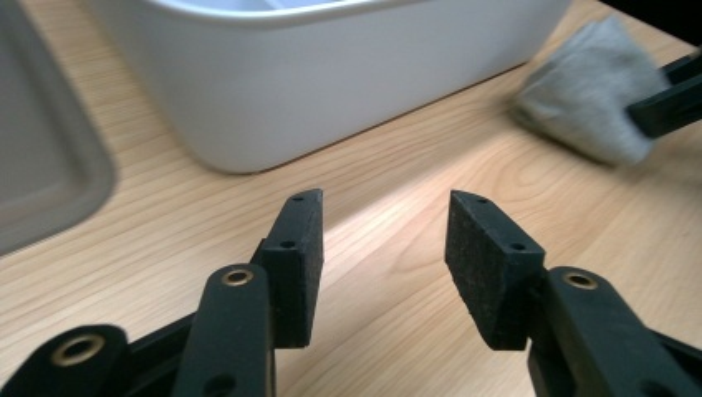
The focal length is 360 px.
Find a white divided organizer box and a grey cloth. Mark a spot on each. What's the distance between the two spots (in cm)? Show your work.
White divided organizer box: at (272, 75), depth ≈ 12.8 cm
Grey cloth: at (598, 75), depth ≈ 20.1 cm
Difference across the image ≈ 16.9 cm
Depth difference = 20.1 - 12.8 = 7.3 cm
Total distance = √(difference across the image² + depth difference²) = √(16.9² + 7.3²) = 18.4 cm
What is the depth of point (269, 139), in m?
0.153
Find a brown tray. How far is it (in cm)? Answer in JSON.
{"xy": [57, 171], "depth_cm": 15.1}
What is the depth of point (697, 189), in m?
0.227
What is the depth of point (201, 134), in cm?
14.5
